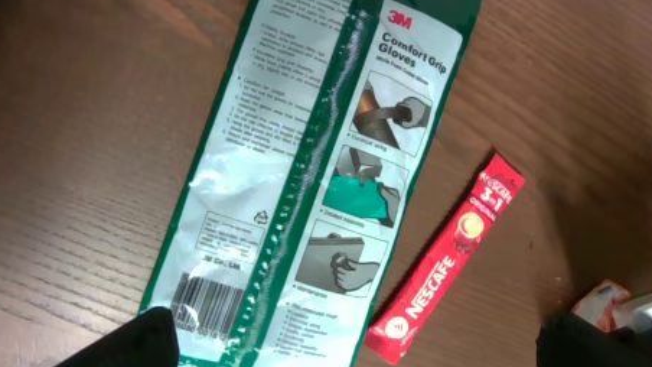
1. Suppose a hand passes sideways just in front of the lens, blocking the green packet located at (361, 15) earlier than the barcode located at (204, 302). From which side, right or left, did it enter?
Right.
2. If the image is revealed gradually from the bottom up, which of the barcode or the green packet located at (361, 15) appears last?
The green packet.
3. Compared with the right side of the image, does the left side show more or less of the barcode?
More.
